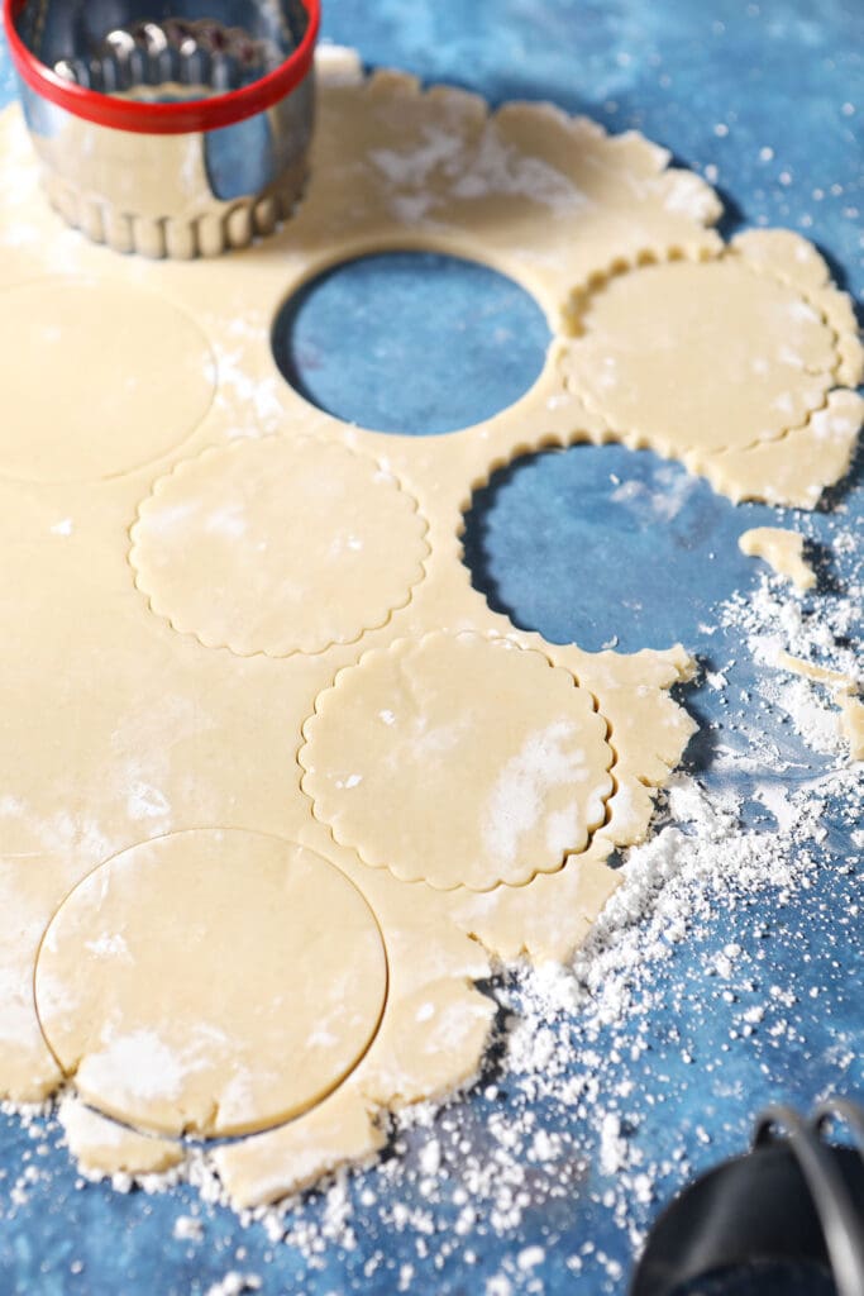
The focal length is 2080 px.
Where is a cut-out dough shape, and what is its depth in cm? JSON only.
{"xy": [211, 982], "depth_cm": 45.6}
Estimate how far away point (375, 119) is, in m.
0.641
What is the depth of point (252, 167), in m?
0.577
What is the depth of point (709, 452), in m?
0.559
